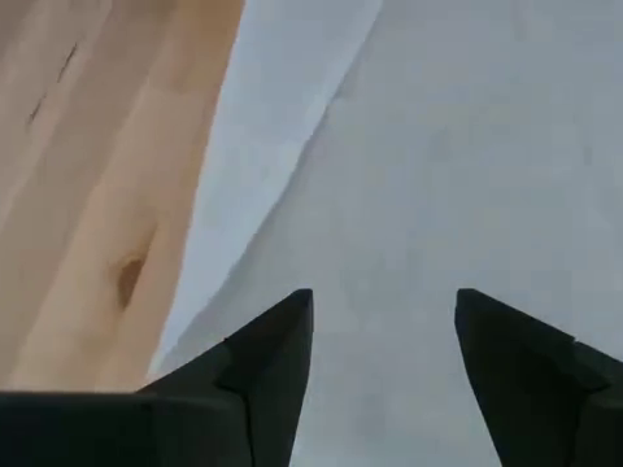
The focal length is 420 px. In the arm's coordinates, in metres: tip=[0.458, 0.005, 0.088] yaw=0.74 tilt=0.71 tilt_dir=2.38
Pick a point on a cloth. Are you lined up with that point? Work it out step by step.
Cloth: pixel (513, 156)
Where the gripper would land if it went straight down: (383, 346)
Error right in the picture ~ 0.069 m
Error up in the picture ~ 0.092 m
Picture right, in the arm's axes = (cos(yaw), sin(yaw)) = (cos(0.74), sin(0.74)) = (0.738, 0.674)
Picture up, in the arm's axes = (-sin(yaw), cos(yaw)) = (-0.674, 0.738)
Move = error right * picture right + error up * picture up = 0.069 * (0.738, 0.674) + 0.092 * (-0.674, 0.738) = (-0.011, 0.114) m
Target = tip + move = (0.458, 0.005) + (-0.011, 0.114) = (0.447, 0.119) m
Distance to move = sqrt((-0.011)**2 + 0.114**2) = 0.115 m
Lined up (within 0.02 m)? 0.115 >= 0.02, so no
